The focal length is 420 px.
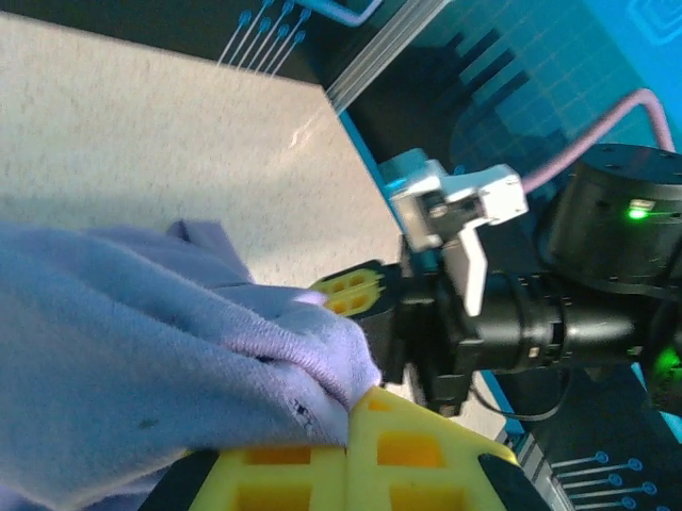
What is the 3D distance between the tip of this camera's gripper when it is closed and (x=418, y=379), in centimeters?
14.3

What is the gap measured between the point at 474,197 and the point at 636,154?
3.82 inches

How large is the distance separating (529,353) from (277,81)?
0.648 meters

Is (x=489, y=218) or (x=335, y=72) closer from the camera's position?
(x=489, y=218)

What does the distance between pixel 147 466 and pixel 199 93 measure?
58.8 centimetres

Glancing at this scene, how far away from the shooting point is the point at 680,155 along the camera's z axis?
8.11 inches

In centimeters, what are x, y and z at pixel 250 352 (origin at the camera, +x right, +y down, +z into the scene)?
(-1.6, 1.7, 7.2)

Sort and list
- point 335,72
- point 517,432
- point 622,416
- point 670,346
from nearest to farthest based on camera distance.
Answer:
point 670,346, point 622,416, point 517,432, point 335,72

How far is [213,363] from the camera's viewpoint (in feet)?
0.224

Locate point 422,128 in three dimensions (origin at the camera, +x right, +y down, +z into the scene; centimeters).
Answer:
(15.0, -23.2, 76.0)

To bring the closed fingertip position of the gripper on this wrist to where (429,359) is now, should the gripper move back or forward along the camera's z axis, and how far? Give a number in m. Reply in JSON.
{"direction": "forward", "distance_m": 0.118}

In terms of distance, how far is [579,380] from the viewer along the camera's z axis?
652 mm

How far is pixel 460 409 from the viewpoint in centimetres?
21.3

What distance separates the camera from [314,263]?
0.561 m

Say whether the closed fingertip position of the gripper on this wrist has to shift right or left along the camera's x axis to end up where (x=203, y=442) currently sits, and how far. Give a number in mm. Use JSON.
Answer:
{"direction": "left", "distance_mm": 23}

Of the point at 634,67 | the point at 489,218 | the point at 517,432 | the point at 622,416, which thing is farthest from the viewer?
the point at 517,432

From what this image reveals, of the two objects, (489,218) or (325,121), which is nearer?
(489,218)

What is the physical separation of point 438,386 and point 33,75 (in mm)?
489

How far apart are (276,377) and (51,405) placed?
0.164 ft

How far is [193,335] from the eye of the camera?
7.3cm

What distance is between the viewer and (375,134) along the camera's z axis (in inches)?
32.45

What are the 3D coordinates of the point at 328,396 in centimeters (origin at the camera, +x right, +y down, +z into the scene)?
(-0.2, 2.5, 7.4)

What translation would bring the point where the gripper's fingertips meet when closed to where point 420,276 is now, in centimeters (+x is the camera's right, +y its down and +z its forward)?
(4.2, -2.2, 13.6)

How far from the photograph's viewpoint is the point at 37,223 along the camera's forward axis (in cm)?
35.3

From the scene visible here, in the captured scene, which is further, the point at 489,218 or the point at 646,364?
the point at 646,364

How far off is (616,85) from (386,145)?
0.383 meters

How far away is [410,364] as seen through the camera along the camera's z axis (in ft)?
0.769
